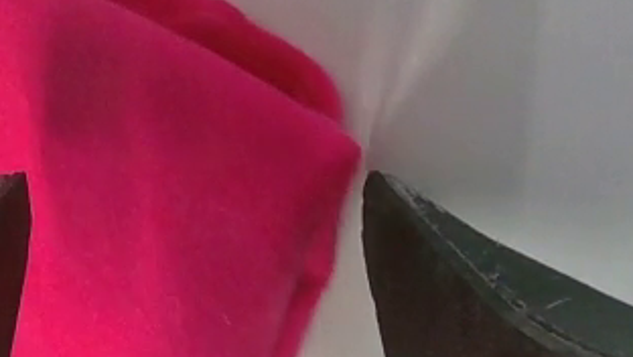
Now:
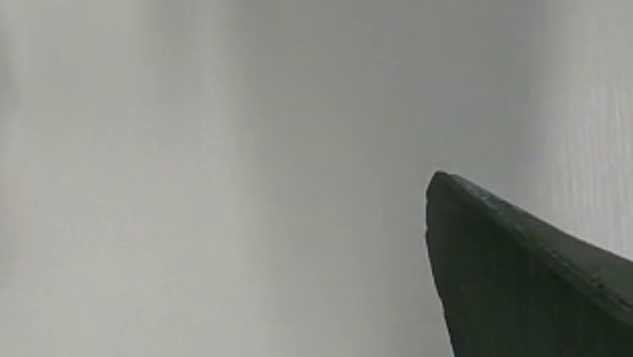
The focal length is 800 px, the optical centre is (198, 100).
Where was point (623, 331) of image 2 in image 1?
on the gripper
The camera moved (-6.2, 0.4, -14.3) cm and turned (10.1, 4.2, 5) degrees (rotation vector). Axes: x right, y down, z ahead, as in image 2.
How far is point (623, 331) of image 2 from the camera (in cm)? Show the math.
In image 1: it moves with the camera, so can't triangulate
Estimated depth ≈ 8.1 cm
